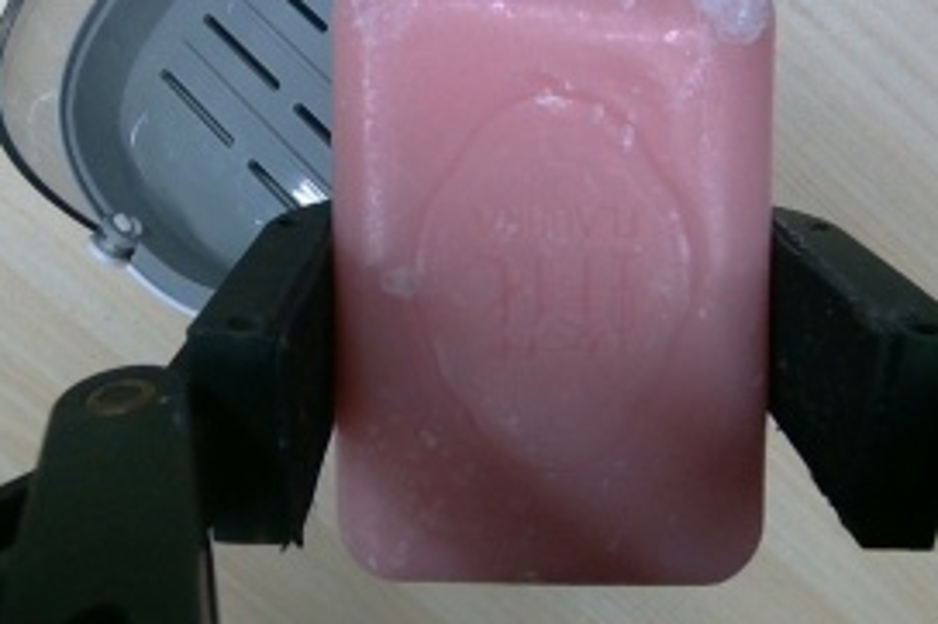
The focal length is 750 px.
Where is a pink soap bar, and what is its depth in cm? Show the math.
Pixel: (553, 77)
Endpoints: (339, 267), (767, 267)
Span in pixels = 767 − 339 = 428 px
Real span ≈ 4.9 cm
Distance = focal length × real span / span in pixels = 750 × 4.9 / 428 = 8.6 cm
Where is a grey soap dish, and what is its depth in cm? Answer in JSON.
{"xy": [160, 46], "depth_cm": 17.1}
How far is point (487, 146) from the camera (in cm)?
8.2
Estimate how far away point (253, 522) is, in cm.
7.6
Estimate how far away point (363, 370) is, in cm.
8.7
